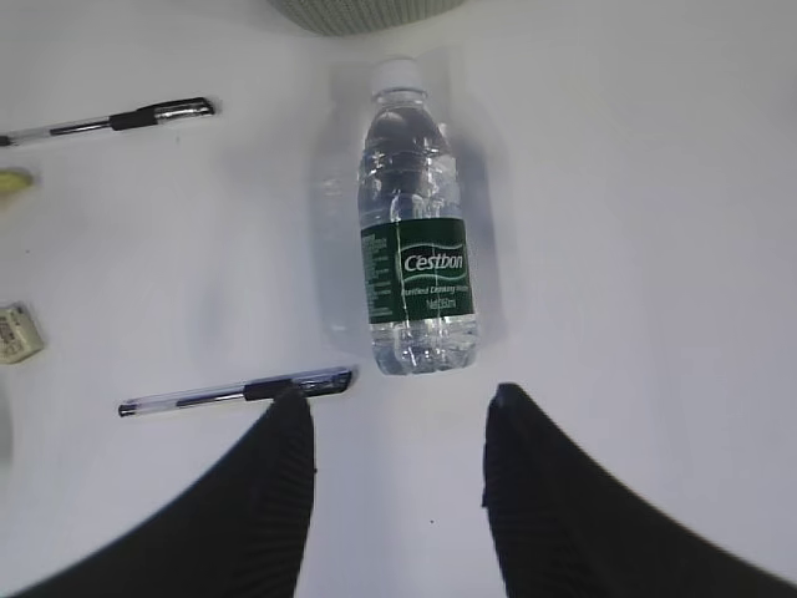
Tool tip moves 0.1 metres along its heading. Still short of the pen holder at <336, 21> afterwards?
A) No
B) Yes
B
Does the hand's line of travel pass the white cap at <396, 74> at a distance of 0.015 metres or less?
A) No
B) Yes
A
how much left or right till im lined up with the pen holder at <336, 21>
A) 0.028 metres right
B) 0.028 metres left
B
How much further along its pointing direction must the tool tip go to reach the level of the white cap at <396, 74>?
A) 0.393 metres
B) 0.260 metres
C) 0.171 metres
B
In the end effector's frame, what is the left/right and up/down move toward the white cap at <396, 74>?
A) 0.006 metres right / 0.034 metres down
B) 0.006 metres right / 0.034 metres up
B
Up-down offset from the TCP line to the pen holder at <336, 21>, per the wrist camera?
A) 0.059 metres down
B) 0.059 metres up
B
